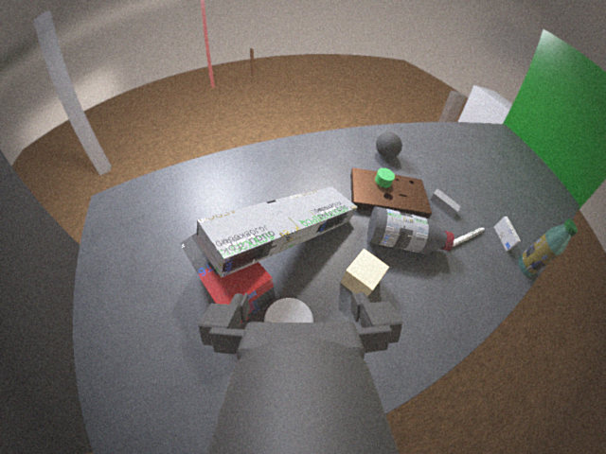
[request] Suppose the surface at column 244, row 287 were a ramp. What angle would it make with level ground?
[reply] 0 deg.
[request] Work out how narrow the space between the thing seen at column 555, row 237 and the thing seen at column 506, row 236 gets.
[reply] 3 cm.
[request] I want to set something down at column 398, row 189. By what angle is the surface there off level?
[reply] 1 deg.
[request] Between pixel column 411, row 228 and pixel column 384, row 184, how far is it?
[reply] 11 cm.
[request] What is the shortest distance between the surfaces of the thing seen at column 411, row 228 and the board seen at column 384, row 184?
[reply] 2 cm.
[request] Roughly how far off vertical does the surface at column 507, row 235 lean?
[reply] 1 deg.
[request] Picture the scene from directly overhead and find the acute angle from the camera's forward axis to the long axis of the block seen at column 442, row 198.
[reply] 48 deg.
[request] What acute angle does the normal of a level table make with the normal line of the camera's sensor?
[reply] 35 deg.
